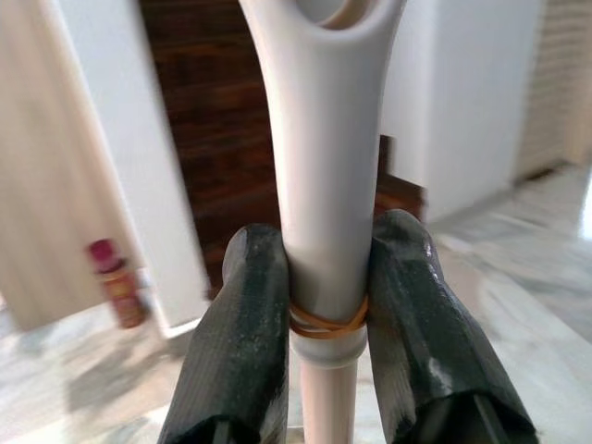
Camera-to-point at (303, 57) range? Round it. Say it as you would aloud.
Six centimetres.
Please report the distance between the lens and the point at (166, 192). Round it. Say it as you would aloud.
Ninety-one centimetres.
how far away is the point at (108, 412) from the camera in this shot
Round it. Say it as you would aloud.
Ninety-five centimetres.
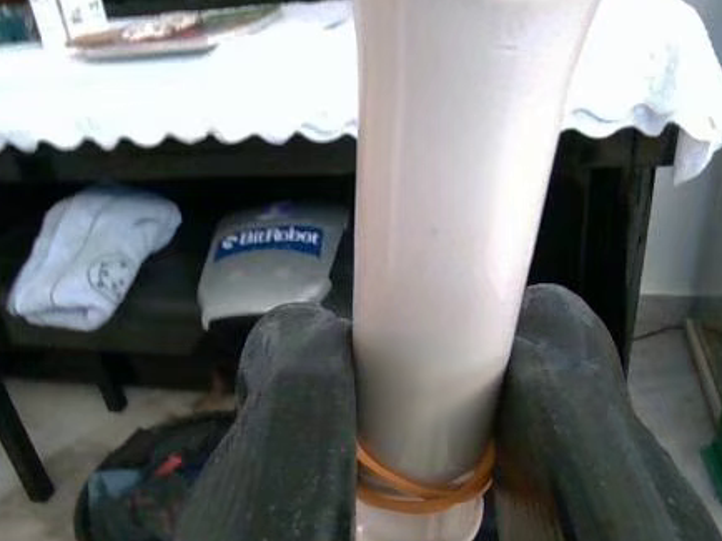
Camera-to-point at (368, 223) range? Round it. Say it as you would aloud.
Eight centimetres.
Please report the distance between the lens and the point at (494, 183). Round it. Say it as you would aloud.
Seven centimetres.
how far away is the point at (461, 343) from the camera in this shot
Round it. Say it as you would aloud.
Eight centimetres.
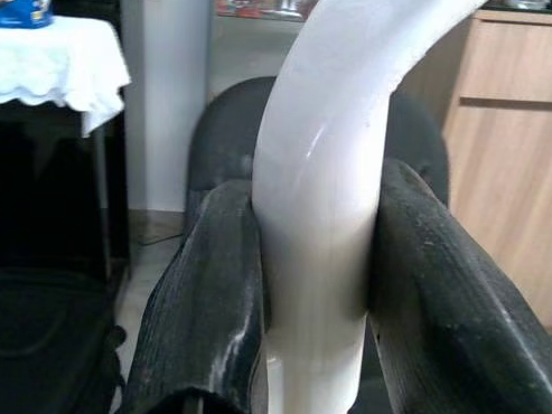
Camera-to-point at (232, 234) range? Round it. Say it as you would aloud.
Seven centimetres.
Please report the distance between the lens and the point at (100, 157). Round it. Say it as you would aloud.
Ninety-seven centimetres.
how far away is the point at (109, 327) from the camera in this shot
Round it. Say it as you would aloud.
Ninety-two centimetres.
